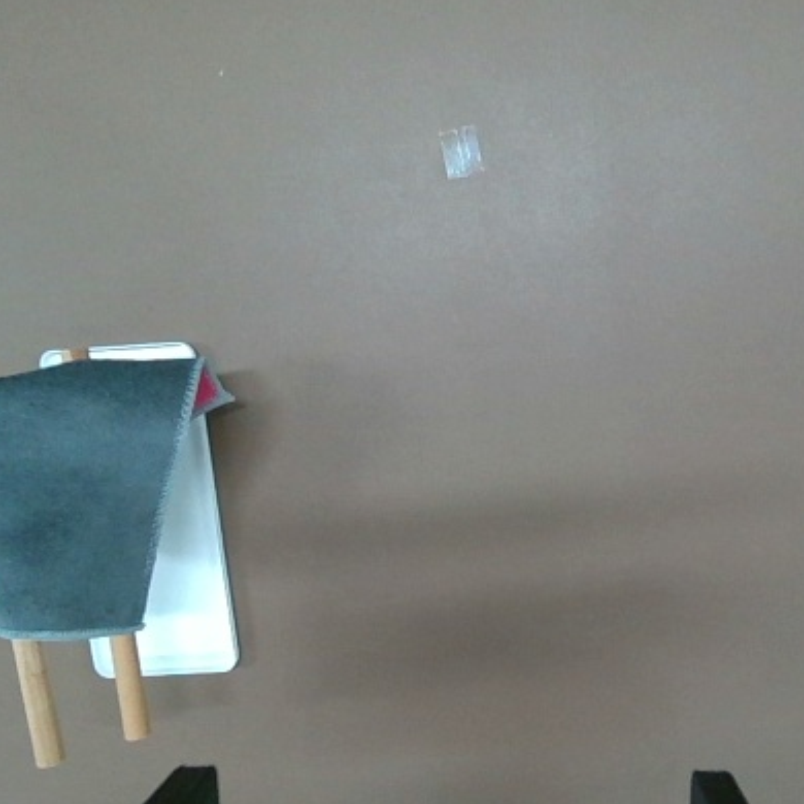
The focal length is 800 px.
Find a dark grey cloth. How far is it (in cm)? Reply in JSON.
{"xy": [71, 444], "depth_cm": 43.7}
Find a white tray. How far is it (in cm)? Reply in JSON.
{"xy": [188, 638], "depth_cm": 58.0}
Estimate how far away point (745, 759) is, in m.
0.597
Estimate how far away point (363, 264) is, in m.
0.529
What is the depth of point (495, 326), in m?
0.536
